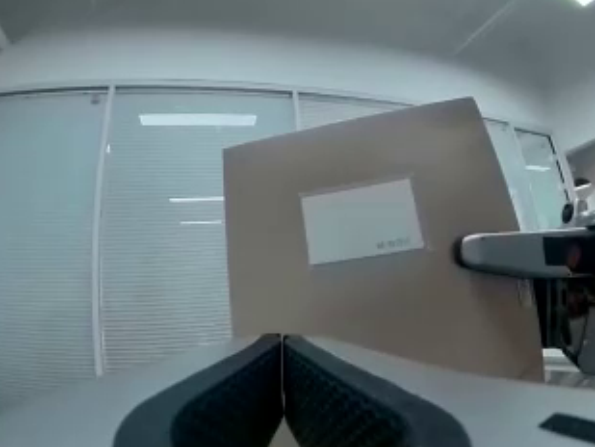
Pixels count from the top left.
(1) Guess the length of the pale label. Measure in millimeters. Just the number.
Solution: 88
(2) Let's figure out how wide the pale label is. Measure in millimeters. Just the number.
Solution: 54
(3) Distance of the pale label from the lens? Measure in millimeters. Just the number.
Solution: 218
